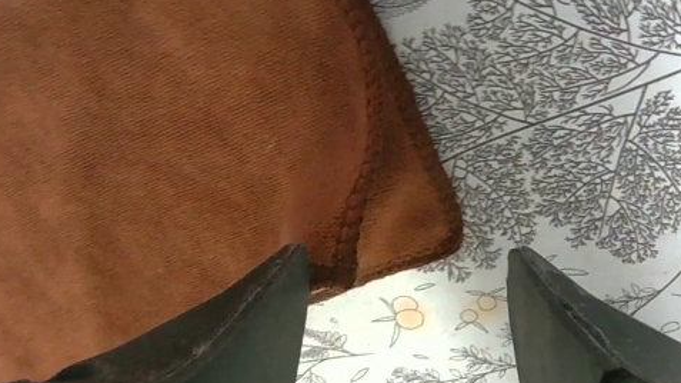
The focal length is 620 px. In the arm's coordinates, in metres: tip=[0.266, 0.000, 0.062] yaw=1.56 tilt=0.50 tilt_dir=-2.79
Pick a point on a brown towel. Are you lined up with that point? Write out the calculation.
Brown towel: at (153, 123)
Where the gripper would land: (443, 163)
Offset right in the image ≈ -0.100 m
Offset up in the image ≈ 0.009 m
Image right, in the arm's axes = (cos(yaw), sin(yaw)) = (cos(1.56), sin(1.56)) = (0.011, 1.000)
Image up, in the arm's axes = (-sin(yaw), cos(yaw)) = (-1.000, 0.011)
Move = offset right × image right + offset up × image up = -0.100 × (0.011, 1.000) + 0.009 × (-1.000, 0.011) = (-0.010, -0.100) m
Target = tip + move = (0.266, 0.000) + (-0.010, -0.100) = (0.256, -0.100) m
Length of the move = √((-0.010)² + (-0.100)²) = 0.100 m
Lined up (within 0.02 m)? 0.100 ≥ 0.02, so no
